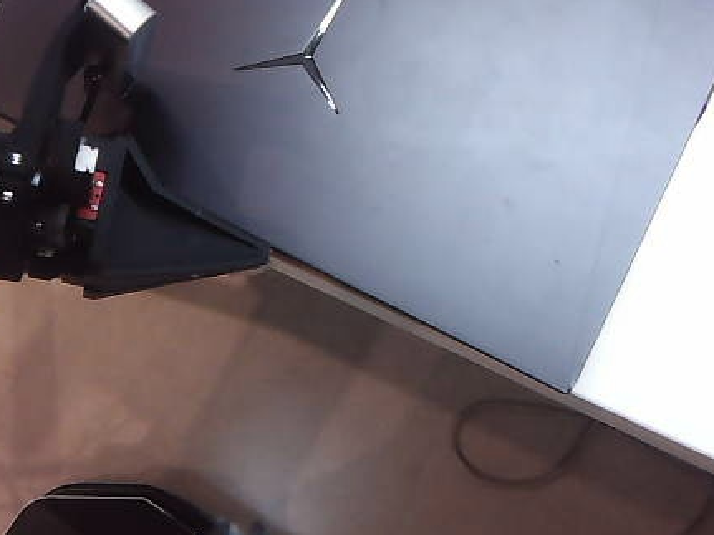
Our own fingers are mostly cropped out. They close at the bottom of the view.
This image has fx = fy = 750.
The straight-line distance between the gripper tips and the laptop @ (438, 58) is 31.3 centimetres.
